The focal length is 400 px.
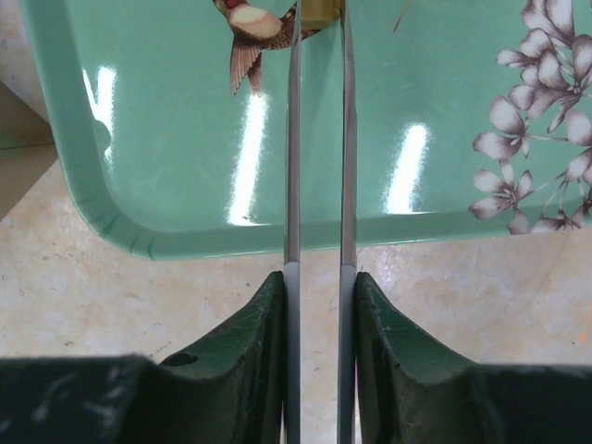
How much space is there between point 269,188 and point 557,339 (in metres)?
0.208

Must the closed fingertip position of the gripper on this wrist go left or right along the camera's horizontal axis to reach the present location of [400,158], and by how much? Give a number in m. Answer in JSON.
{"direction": "right", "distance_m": 0.047}

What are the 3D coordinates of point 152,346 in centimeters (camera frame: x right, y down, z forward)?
(-9.0, 7.8, 25.9)

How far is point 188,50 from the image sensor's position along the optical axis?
20.7 centimetres

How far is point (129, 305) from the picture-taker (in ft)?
0.827

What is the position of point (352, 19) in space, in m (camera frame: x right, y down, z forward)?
(0.029, -0.101, 0.198)

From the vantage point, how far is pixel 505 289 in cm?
23.6

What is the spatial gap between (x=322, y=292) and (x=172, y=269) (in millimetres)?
90

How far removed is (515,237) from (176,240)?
7.76 inches

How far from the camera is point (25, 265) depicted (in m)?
0.248

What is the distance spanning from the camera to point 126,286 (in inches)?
9.79

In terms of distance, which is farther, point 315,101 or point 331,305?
point 331,305

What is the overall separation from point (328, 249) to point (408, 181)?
2.28 inches

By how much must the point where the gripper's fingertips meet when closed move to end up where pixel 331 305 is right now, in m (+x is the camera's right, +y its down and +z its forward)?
(0.012, 0.030, 0.097)

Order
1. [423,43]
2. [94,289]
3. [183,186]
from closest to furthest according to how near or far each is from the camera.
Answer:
[423,43] → [183,186] → [94,289]

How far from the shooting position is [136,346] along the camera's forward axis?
26.0cm

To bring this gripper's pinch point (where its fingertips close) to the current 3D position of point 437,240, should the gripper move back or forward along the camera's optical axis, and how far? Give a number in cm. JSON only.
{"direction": "forward", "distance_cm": 6.3}

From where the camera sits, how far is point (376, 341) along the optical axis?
8.3 cm

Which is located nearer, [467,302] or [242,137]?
[242,137]

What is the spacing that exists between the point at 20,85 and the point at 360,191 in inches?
7.34

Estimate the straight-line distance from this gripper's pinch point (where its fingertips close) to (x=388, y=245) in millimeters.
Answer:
96

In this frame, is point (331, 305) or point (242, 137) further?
point (331, 305)

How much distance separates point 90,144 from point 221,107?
0.237 ft

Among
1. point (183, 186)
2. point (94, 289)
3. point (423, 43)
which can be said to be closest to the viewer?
point (423, 43)

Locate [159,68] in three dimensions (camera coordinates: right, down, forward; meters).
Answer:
(-0.069, -0.078, 0.210)

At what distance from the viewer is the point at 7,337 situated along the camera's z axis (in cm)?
26.2

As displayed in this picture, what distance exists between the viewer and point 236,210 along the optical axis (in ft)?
0.747
